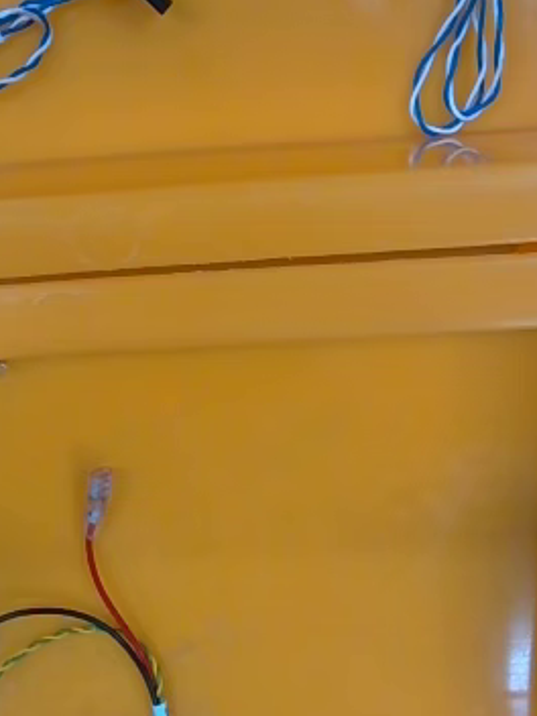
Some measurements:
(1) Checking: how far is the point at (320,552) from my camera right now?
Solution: 0.249 m
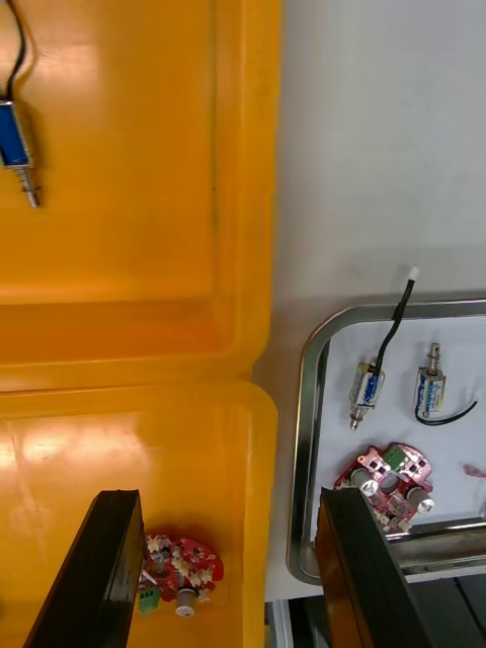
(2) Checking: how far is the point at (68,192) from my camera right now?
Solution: 0.217 m
